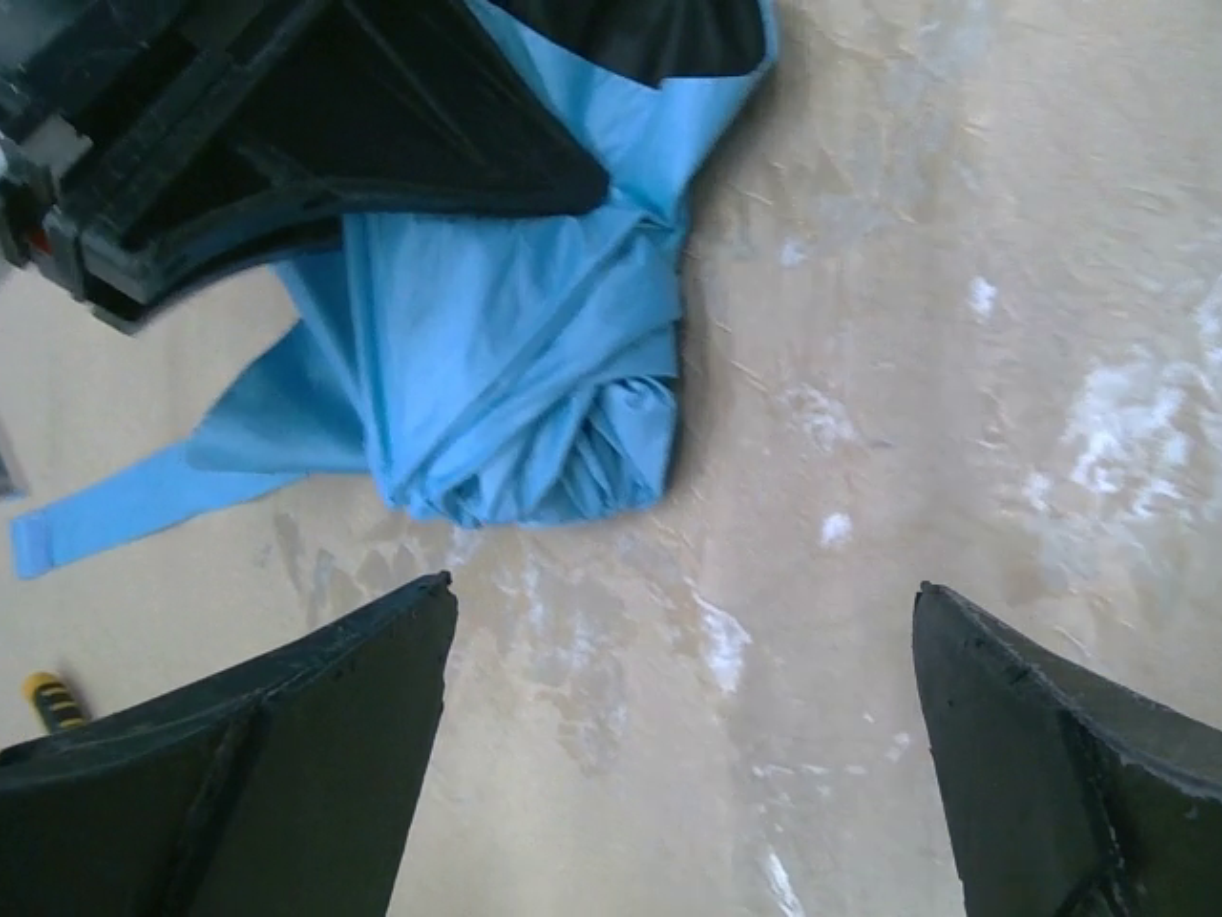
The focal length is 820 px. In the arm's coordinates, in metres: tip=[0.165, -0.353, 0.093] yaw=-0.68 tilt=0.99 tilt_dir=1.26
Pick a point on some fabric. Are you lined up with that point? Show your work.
Fabric: at (464, 377)
Going straight down, the gripper lands at: (842, 571)
Gap right in the picture ≈ -0.083 m
Gap up in the picture ≈ 0.050 m
Picture right, in the arm's axes = (cos(yaw), sin(yaw)) = (cos(-0.68), sin(-0.68)) = (0.778, -0.629)
Picture up, in the arm's axes = (-sin(yaw), cos(yaw)) = (0.629, 0.778)
Move = gap right * picture right + gap up * picture up = -0.083 * (0.778, -0.629) + 0.050 * (0.629, 0.778) = (-0.033, 0.091) m
Goal = tip + move = (0.165, -0.353) + (-0.033, 0.091) = (0.132, -0.262) m
Distance to move = sqrt((-0.033)^2 + 0.091^2) = 0.097 m
Lined up (within 0.02 m)? 0.097 >= 0.02, so no
